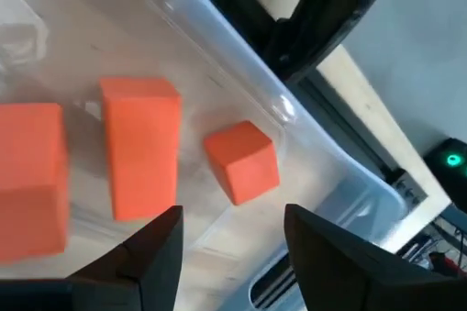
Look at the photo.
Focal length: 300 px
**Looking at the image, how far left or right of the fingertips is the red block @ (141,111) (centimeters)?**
Left 3.7 centimeters

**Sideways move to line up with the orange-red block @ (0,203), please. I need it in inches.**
Left 2.7 inches

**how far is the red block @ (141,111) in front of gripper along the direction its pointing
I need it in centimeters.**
1.9 centimeters

